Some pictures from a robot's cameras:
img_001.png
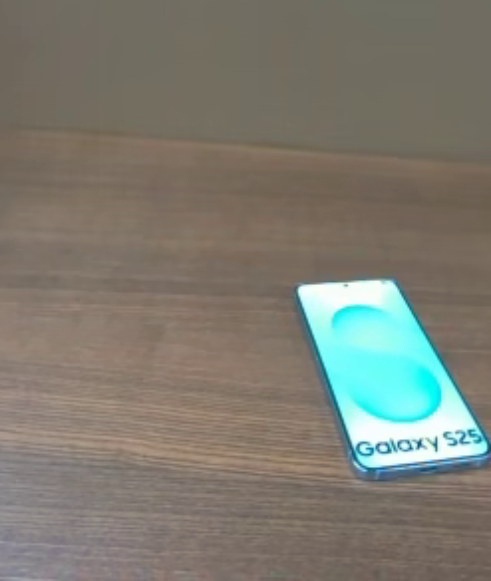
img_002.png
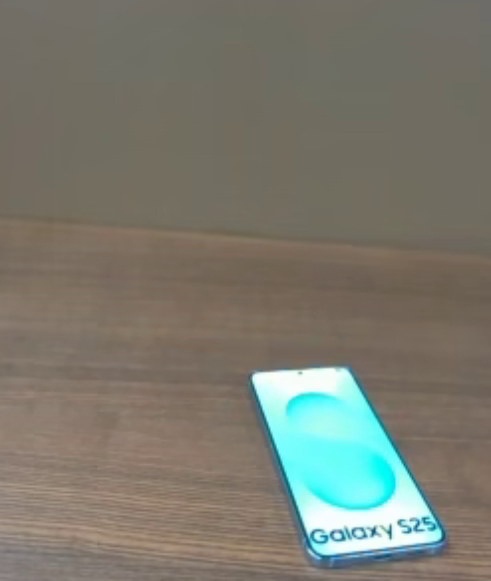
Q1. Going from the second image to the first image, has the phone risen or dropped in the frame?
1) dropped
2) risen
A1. 2

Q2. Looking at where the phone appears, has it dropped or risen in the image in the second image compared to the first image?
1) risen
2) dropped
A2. 2

